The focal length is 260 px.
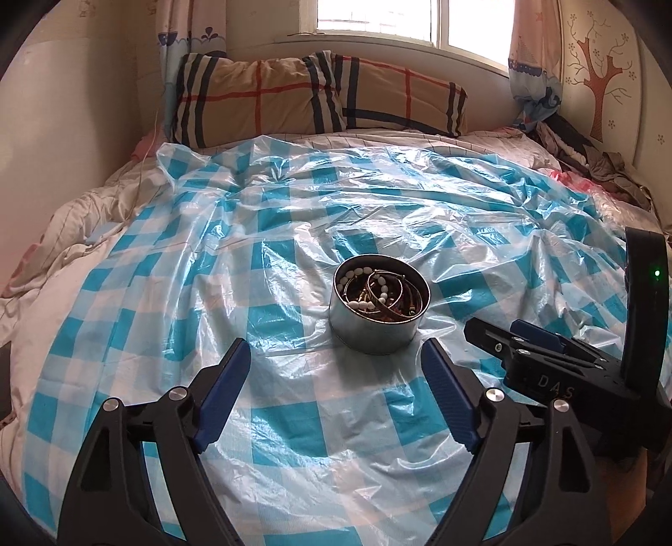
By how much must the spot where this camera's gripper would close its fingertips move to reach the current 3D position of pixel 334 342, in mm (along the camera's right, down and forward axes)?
(1, 33, 116)

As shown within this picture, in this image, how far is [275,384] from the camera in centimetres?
20.0

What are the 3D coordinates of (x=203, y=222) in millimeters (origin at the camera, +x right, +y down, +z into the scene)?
(-227, -88, 404)

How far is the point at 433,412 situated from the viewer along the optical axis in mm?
184

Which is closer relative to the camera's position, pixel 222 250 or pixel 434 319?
pixel 434 319

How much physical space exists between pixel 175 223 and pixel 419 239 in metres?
0.408

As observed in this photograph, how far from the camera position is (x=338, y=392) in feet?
0.663

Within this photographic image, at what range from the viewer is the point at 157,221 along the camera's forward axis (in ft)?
1.350

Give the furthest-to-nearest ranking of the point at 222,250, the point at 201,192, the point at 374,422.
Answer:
the point at 201,192 → the point at 222,250 → the point at 374,422

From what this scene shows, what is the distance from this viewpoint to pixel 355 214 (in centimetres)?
39.4

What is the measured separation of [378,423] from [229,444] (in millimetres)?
117

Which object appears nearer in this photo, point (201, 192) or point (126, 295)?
point (126, 295)

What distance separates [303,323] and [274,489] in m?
0.164

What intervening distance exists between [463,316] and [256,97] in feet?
2.918

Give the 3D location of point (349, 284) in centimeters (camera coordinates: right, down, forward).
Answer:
(1.6, 1.2, 27.6)

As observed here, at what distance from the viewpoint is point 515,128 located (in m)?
0.970

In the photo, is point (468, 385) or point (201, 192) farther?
point (201, 192)

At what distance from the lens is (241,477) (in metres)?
0.122

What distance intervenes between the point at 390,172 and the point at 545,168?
0.756m

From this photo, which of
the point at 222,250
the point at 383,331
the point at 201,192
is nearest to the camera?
the point at 383,331

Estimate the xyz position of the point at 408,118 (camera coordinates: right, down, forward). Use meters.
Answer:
(0.286, -0.597, 0.843)

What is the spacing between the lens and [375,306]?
9.56 inches

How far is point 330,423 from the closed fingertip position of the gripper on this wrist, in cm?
9.7

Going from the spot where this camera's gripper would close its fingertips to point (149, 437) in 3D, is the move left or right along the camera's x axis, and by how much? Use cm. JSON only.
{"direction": "left", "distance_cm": 6.1}

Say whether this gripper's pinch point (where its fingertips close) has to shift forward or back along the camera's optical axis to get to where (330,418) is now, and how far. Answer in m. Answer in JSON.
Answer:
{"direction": "forward", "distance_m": 0.053}

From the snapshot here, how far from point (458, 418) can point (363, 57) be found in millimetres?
1172

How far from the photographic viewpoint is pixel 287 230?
375 millimetres
